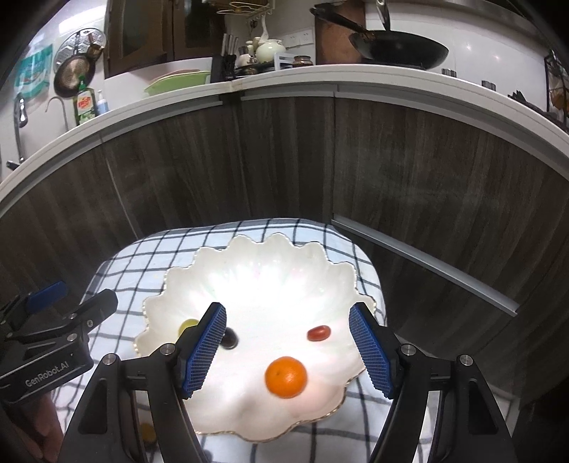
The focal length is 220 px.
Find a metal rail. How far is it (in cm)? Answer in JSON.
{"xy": [423, 264], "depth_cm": 45.0}
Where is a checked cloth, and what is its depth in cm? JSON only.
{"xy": [121, 264], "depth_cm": 39.1}
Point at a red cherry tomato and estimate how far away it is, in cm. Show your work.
Position in the image: (319, 332)
Edges: (306, 338), (331, 329)
Size in pixels = sqrt((331 - 306)^2 + (338 - 329)^2) = 27 px
True size ≈ 3.2 cm
Depth = focal length * true size / size in pixels = 220 * 3.2 / 27 = 26.1 cm
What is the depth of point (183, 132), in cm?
53.6
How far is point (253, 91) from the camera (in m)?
0.532
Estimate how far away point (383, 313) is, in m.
0.293
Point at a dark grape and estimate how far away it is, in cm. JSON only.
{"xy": [229, 338], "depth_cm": 24.7}
